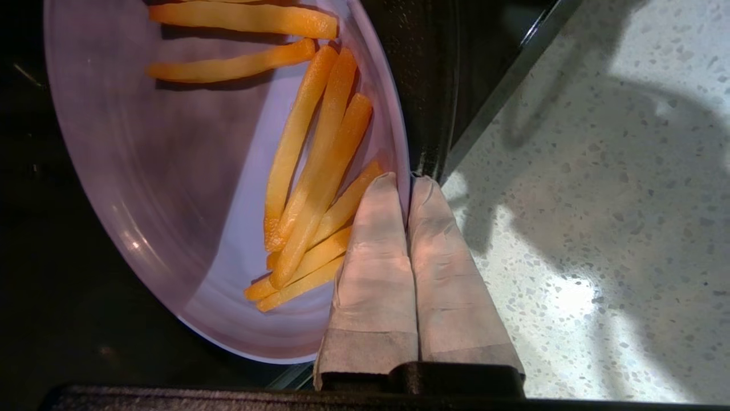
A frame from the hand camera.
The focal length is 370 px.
the yellow-orange sticks near (319, 172)/the surface at (582, 395) closer to camera: the yellow-orange sticks near (319, 172)
distance camera to the surface at (212, 64): 18.0 cm
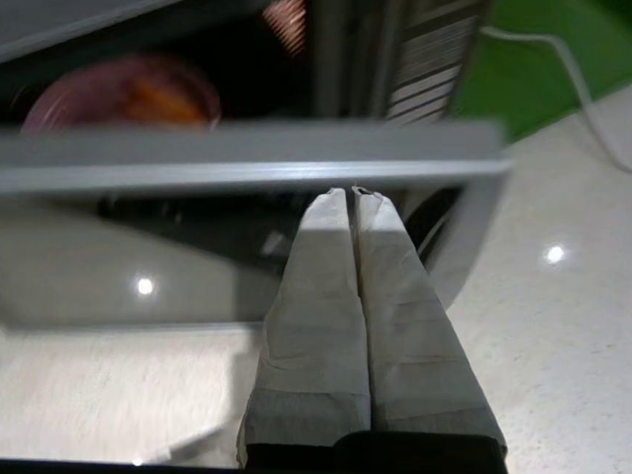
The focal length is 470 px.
the green tray near (583, 14)/the surface at (140, 35) closer to camera: the surface at (140, 35)
distance camera to the surface at (532, 210): 55.7 cm
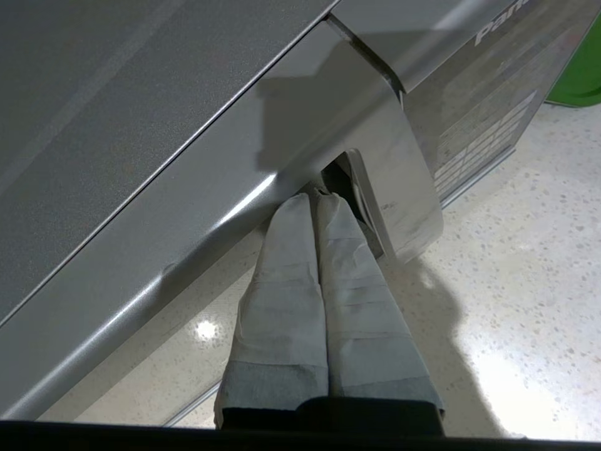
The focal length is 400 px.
distance camera to the surface at (584, 423): 31.7 cm
